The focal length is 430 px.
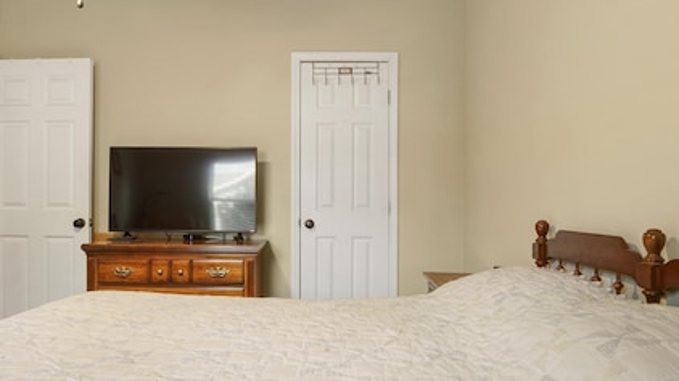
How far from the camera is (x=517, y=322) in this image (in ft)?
3.93

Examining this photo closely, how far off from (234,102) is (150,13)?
914 mm

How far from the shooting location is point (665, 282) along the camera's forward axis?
4.46ft

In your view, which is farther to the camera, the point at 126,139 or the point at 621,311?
the point at 126,139

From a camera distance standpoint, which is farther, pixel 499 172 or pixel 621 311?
pixel 499 172

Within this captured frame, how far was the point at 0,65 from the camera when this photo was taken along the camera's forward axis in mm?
2876

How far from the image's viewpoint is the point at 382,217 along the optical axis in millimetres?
3119

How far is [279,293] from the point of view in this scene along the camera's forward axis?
3.13 metres

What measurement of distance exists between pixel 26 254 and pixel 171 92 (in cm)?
156

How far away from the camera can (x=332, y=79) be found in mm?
3065

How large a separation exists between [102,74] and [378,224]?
2.32 m

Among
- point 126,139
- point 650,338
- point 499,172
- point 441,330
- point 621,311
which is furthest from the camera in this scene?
point 126,139

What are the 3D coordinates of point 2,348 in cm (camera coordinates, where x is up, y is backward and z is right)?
(-44, -116, -94)

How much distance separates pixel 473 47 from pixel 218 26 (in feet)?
5.95

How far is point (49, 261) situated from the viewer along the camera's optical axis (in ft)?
9.72

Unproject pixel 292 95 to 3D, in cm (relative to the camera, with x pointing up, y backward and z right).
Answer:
(69, -304, -35)

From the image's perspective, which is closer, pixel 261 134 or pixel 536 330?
pixel 536 330

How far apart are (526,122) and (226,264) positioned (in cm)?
191

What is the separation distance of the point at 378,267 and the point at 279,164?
3.37ft

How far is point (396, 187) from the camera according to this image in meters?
3.11

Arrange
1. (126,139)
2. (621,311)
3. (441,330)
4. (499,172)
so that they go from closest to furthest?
1. (621,311)
2. (441,330)
3. (499,172)
4. (126,139)

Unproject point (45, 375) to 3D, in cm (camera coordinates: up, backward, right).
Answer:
(-45, -102, -71)

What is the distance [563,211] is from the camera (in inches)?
77.0
